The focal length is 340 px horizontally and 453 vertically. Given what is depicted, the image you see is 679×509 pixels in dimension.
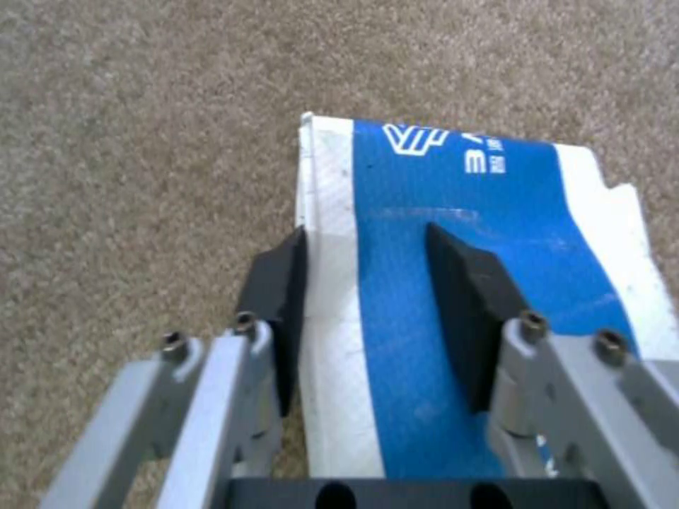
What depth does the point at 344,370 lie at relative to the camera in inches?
4.49

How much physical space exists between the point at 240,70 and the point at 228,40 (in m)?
0.02

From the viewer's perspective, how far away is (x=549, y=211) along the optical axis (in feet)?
0.43

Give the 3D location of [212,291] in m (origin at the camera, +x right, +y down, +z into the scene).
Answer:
(-0.048, 0.011, 0.128)

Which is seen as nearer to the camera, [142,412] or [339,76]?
[142,412]

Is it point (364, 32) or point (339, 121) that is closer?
point (339, 121)

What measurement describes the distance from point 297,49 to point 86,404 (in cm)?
13.8

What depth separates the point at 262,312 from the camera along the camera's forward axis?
8.5 cm

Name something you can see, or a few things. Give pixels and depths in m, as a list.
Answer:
- blue-and-white flattened carton (399, 283): 0.123 m

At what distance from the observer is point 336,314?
120mm

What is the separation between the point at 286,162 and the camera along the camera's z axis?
14.6 cm

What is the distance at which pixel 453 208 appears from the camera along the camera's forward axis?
0.432 ft

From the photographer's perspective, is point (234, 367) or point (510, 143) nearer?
point (234, 367)

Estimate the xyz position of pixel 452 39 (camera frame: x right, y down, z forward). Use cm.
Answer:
(5.5, -7.9, 16.8)

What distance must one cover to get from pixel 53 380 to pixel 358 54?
157 mm

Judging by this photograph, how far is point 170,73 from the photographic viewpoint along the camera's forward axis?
15.8 centimetres

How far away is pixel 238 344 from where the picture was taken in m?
0.07

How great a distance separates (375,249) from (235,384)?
0.07 meters
